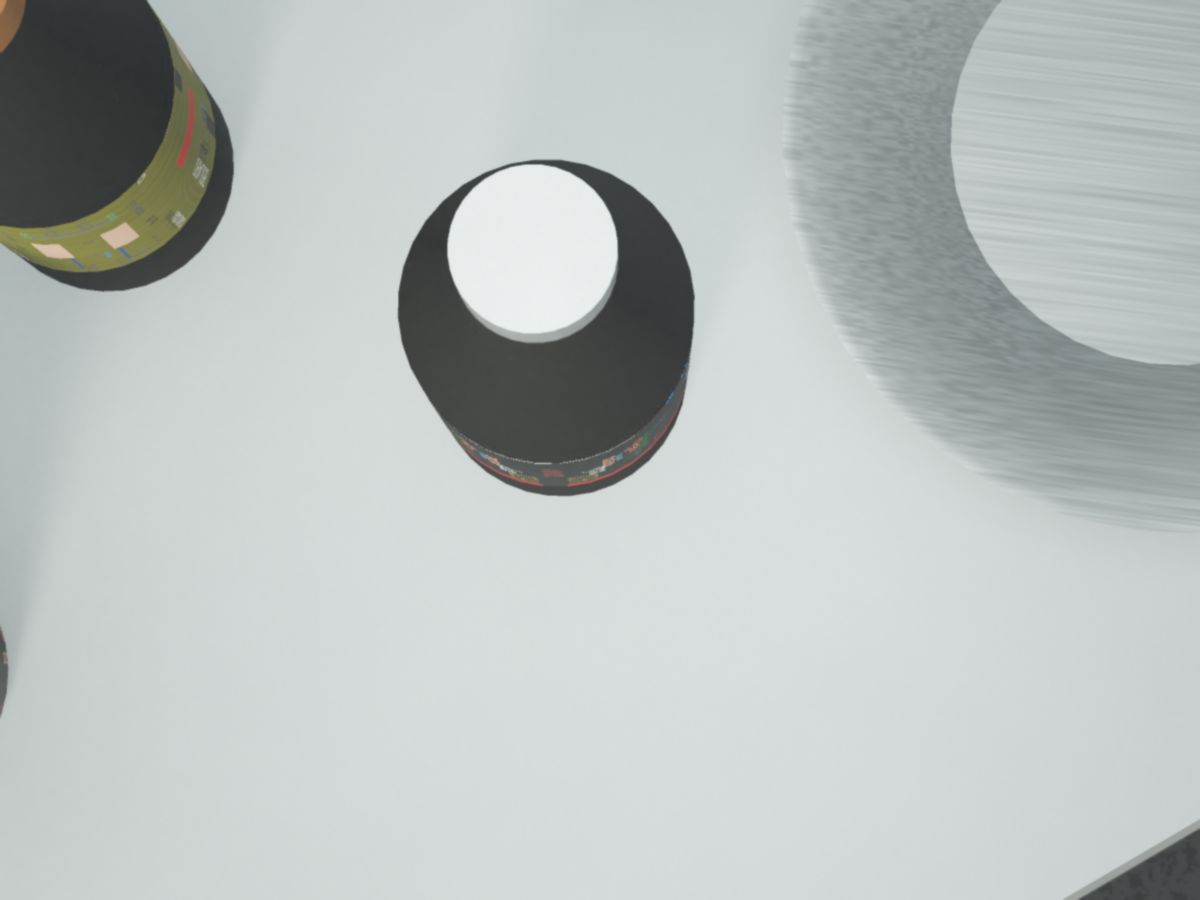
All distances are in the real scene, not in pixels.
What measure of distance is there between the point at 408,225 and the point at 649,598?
0.106 m

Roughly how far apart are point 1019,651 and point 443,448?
144 millimetres

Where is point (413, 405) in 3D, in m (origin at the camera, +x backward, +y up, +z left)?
(-0.902, 0.011, 0.044)

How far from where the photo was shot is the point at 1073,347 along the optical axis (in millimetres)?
897

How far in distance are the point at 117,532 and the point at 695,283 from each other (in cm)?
14.9

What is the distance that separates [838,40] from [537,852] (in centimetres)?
20.4

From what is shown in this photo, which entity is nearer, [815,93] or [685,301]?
[685,301]

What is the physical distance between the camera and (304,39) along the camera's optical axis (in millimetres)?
909

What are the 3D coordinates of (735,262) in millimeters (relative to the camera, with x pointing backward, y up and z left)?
(-904, 45, -32)

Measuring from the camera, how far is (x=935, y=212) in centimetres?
89.7

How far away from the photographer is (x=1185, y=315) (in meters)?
0.898

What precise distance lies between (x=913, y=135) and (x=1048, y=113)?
0.033 m

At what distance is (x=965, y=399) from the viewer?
2.913 ft

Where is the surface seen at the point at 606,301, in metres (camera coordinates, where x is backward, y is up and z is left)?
(-0.688, 0.027, -0.001)

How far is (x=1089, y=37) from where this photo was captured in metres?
0.903

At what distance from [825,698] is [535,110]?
15.6cm

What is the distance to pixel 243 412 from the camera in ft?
2.962

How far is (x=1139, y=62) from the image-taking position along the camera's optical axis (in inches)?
35.52

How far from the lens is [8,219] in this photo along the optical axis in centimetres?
77.7

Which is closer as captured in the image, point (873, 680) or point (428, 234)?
point (428, 234)
